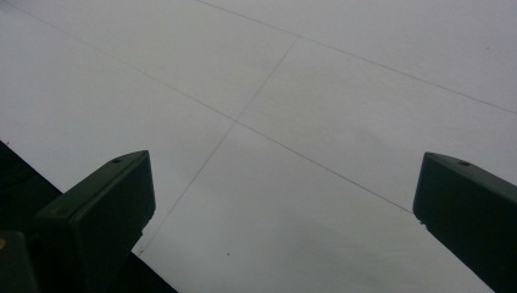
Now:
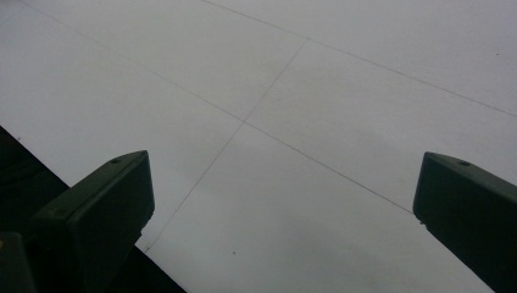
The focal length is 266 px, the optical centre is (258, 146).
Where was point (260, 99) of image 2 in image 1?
[252, 98]
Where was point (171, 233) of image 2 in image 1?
[164, 235]
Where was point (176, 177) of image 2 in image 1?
[169, 178]
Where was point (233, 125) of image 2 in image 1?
[226, 124]
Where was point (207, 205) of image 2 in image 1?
[201, 206]
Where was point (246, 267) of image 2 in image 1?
[241, 268]
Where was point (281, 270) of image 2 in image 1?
[276, 270]
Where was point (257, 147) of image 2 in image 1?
[250, 146]
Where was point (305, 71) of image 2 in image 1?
[297, 69]
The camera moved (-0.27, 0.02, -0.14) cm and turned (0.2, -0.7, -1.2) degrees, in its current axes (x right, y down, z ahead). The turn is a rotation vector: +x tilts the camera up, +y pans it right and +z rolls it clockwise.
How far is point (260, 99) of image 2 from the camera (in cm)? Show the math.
Same point in image 1: (252, 98)
Lens distortion: small
With the camera's turn undone = (252, 98) rotated by (-0.2, 0.7, 1.2) degrees = (256, 99)
Disparity in x = 256 − 260 = -4 px, too small to triangulate
Depth by eye ≈ 20.4 cm
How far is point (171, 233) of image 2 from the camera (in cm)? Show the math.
Same point in image 1: (164, 235)
Lens distortion: small
With the camera's turn undone = (164, 235) rotated by (-0.2, 0.7, 1.2) degrees = (166, 234)
Disparity in x = 166 − 171 = -5 px, too small to triangulate
Depth by eye ≈ 17.1 cm
